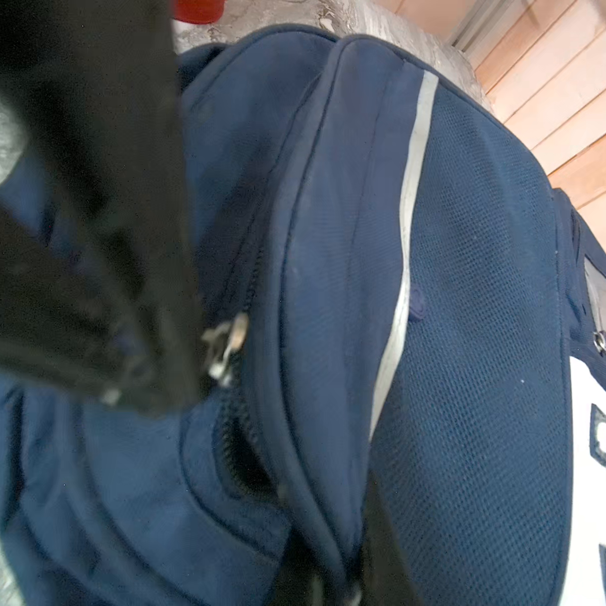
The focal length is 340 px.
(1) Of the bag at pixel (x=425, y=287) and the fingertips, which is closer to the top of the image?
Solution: the bag at pixel (x=425, y=287)
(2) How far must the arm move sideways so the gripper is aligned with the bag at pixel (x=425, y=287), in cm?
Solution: right: 3.9 cm
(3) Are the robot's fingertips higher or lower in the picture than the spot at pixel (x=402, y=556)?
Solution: higher
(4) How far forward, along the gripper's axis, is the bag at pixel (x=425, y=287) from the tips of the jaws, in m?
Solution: 0.066 m
